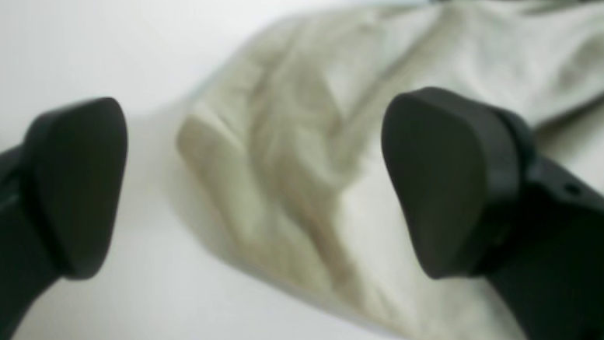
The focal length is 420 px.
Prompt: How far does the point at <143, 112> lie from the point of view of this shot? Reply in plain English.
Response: 157 mm from the camera.

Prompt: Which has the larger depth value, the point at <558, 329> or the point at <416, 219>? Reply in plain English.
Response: That's the point at <416, 219>.

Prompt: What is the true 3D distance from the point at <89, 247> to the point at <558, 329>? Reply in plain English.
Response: Approximately 86 mm.

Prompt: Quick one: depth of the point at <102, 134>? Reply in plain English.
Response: 92 mm.

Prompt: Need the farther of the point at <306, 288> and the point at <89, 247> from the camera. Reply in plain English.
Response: The more distant is the point at <306, 288>.

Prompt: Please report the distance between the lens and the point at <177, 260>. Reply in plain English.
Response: It's roughly 156 mm from the lens.

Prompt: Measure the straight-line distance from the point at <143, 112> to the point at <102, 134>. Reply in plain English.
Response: 69 mm

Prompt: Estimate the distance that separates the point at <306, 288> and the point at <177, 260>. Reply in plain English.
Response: That's roughly 49 mm.

